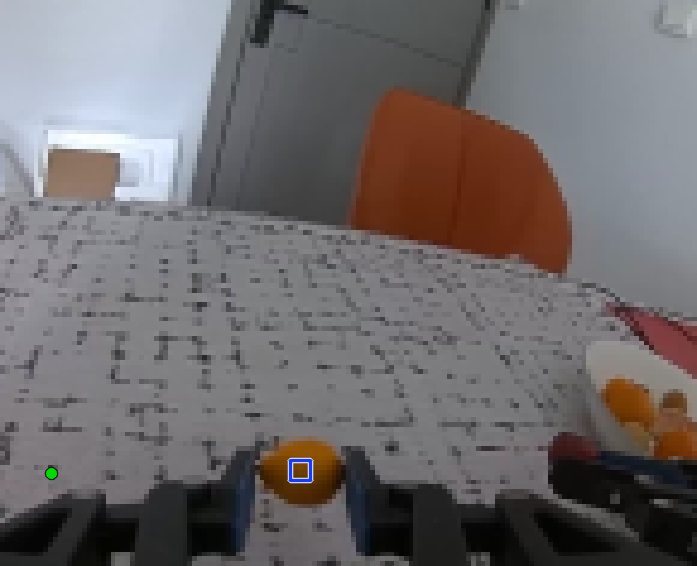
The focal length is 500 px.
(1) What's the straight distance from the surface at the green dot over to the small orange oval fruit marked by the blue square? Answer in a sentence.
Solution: Going straight from the surface at the green dot to the small orange oval fruit marked by the blue square covers 10.9 cm.
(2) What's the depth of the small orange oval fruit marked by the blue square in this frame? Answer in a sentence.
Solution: The distance between the camera and the small orange oval fruit marked by the blue square comes out to 13.7 cm.
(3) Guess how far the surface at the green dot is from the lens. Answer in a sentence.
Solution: The estimated depth of the surface at the green dot from the camera is 16.1 cm.
